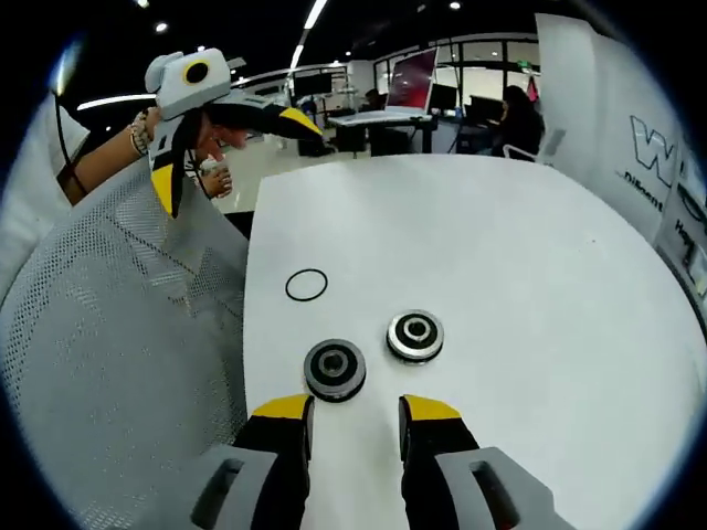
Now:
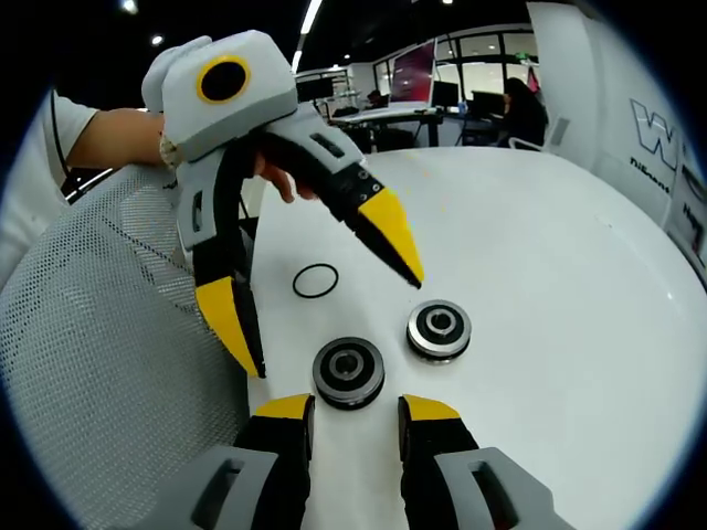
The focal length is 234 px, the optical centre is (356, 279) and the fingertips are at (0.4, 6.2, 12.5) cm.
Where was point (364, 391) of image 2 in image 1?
[348, 386]
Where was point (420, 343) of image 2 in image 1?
[398, 348]
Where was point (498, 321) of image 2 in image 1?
[471, 330]
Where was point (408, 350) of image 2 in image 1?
[387, 353]
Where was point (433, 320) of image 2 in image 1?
[410, 328]
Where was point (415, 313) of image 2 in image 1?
[395, 320]
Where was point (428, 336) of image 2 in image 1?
[405, 341]
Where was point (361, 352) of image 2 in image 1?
[346, 353]
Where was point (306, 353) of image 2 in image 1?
[298, 352]
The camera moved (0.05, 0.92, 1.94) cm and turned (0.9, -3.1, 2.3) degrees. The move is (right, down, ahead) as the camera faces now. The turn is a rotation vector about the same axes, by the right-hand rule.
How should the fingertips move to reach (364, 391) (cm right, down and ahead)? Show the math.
Match in image 1: (348, 386)
Lens distortion: small
With the camera's turn undone = (348, 386) rotated by (-0.9, 3.1, -2.3) degrees = (365, 390)
Disparity in x = 365 - 364 = 1 px, too small to triangulate
Depth ~ 11.5 cm
Right of the camera ~ 0.4 cm
Down from the camera ~ 5.9 cm
From the fingertips = (right, down, depth) - fingertips = (0.4, 5.9, 11.5) - (0.4, 6.2, 12.5) = (0.0, -0.3, -1.0) cm
Would closing now pinch that exact spot? yes
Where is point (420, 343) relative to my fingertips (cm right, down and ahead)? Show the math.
Match in image 1: (398, 348)
Lens distortion: small
With the camera's turn undone = (398, 348) rotated by (-0.9, 3.1, -2.3) degrees = (414, 351)
Disparity in y = 351 - 343 = 8 px, too small to triangulate
Depth ~ 13.1 cm
Right of the camera ~ 3.8 cm
Down from the camera ~ 3.8 cm
From the fingertips = (right, down, depth) - fingertips = (3.8, 3.8, 13.1) - (0.4, 6.2, 12.5) = (3.4, -2.4, 0.6) cm
Would closing now pinch that exact spot? no
